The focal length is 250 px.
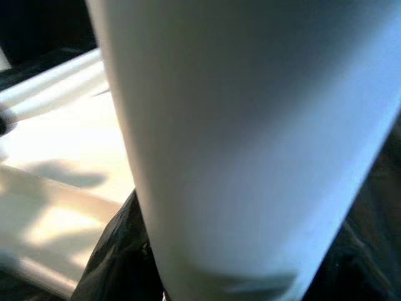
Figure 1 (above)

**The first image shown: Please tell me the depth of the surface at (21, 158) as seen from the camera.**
25.2 cm

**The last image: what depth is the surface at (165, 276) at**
6.5 cm

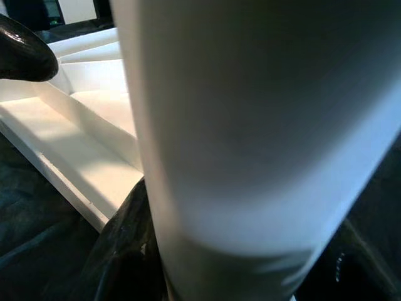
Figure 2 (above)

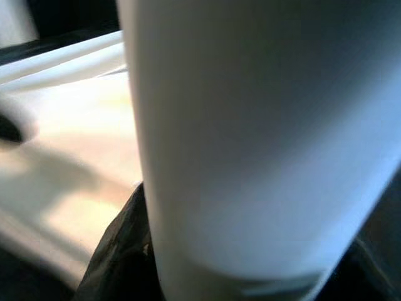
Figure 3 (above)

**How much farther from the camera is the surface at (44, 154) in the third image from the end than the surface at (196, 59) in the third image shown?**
21.1 cm

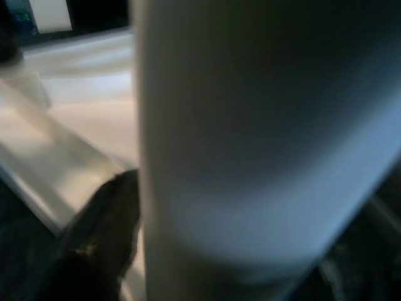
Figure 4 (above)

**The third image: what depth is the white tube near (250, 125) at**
5.0 cm

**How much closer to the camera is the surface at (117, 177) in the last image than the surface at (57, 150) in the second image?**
14.2 cm

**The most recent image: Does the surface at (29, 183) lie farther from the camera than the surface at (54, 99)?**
no

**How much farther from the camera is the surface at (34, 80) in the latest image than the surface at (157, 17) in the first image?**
21.7 cm

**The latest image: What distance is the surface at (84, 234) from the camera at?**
6.1 cm

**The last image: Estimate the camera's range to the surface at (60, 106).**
25.4 cm

